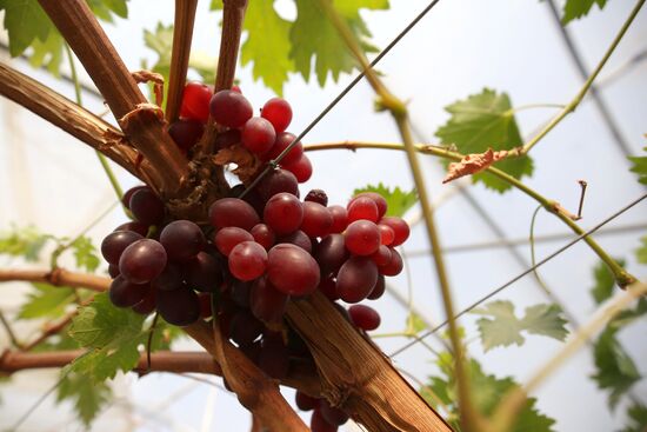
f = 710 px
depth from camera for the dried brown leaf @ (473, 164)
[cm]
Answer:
About 32.8 cm.
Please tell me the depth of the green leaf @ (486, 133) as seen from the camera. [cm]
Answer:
About 52.1 cm.
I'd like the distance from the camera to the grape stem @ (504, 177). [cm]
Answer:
About 36.6 cm.
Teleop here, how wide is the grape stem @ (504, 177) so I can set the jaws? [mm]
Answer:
About 4 mm.
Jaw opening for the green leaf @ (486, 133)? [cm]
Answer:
About 7.0 cm.
